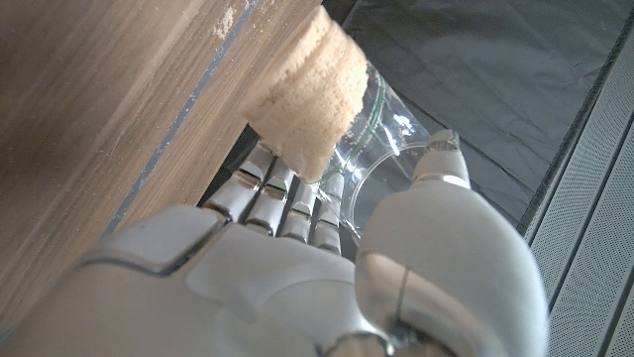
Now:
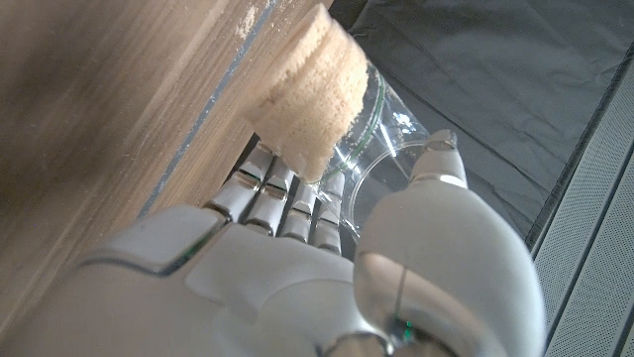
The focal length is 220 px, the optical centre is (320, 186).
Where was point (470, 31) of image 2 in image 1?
[456, 33]
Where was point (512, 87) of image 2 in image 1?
[498, 89]
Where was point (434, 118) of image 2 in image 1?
[421, 118]
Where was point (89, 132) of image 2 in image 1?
[58, 127]
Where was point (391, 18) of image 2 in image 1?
[379, 20]
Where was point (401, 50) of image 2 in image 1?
[389, 51]
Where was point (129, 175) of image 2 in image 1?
[104, 170]
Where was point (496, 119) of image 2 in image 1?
[482, 120]
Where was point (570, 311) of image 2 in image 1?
[558, 309]
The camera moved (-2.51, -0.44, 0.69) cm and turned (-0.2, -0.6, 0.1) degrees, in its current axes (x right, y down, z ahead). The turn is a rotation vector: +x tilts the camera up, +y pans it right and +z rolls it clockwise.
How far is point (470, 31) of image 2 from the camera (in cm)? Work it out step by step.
In image 1: (456, 33)
Lens distortion: small, but non-square pixels can throw off triangulation
Depth by eye ≈ 62.0 cm
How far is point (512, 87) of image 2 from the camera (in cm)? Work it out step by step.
In image 1: (498, 89)
Lens distortion: small, but non-square pixels can throw off triangulation
Depth by eye ≈ 64.4 cm
